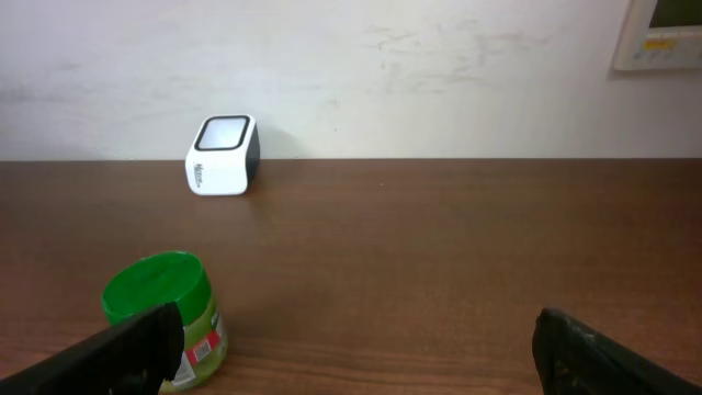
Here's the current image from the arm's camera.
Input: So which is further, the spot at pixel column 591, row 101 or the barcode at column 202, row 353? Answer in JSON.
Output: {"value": "spot at pixel column 591, row 101"}
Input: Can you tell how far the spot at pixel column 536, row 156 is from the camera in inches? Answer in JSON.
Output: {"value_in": 23.7}
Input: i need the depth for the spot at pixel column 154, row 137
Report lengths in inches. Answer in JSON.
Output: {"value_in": 25.7}
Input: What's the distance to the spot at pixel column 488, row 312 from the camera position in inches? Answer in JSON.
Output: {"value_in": 12.4}
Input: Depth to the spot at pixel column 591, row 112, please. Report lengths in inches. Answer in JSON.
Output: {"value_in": 22.0}
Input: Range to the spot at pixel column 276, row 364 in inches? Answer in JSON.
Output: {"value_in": 11.0}
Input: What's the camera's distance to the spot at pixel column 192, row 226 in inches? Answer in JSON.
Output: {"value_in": 18.2}
